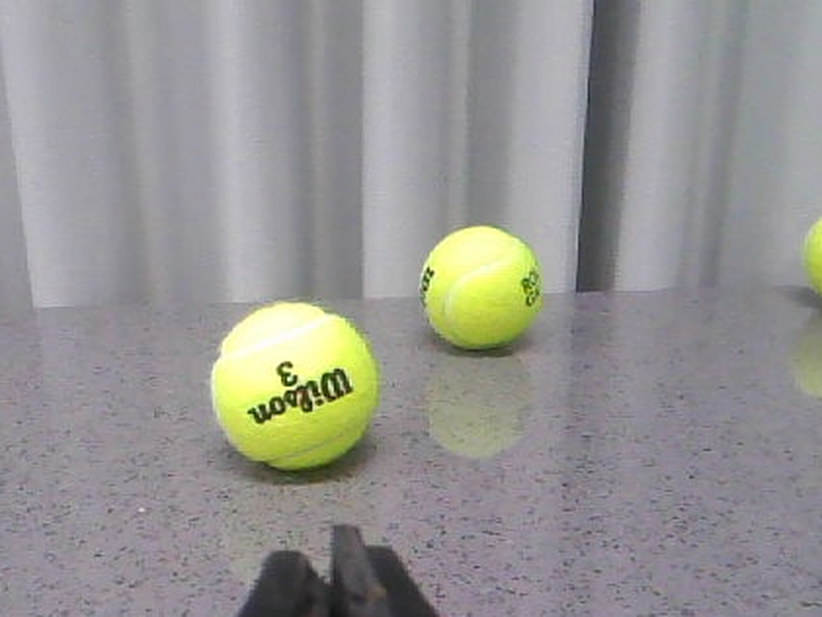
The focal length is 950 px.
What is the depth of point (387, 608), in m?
0.10
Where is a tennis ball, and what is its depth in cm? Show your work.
Location: (295, 379)
Edges: (211, 386), (377, 386)
Size in the image = 377 - 211 = 166 px
Actual size ≈ 6.6 cm
Distance from the camera = focal length · actual size / size in the image = 950 · 6.6 / 166 = 37.8 cm
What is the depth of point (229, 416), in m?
0.38
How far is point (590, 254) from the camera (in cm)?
68.1
